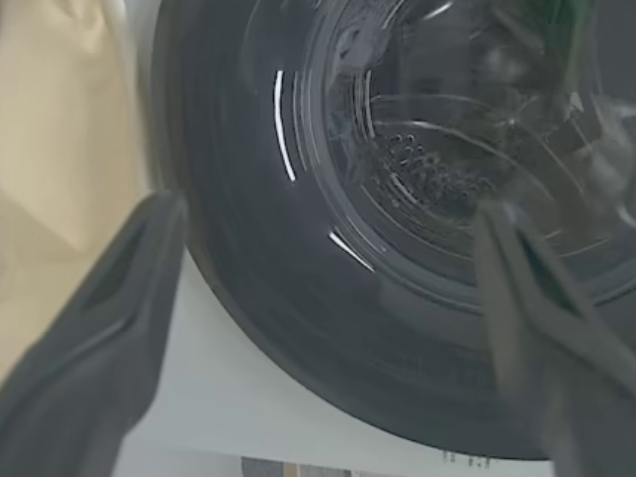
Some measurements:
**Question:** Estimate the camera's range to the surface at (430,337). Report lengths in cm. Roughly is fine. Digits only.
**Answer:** 51

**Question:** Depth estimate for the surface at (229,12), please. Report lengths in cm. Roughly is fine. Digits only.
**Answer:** 46

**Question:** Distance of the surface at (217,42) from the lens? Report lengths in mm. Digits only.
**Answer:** 466

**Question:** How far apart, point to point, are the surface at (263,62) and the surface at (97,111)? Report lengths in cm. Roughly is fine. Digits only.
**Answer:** 11

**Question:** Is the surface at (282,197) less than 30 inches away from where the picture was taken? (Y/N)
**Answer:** Y.

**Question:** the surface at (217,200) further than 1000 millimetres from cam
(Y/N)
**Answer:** N.

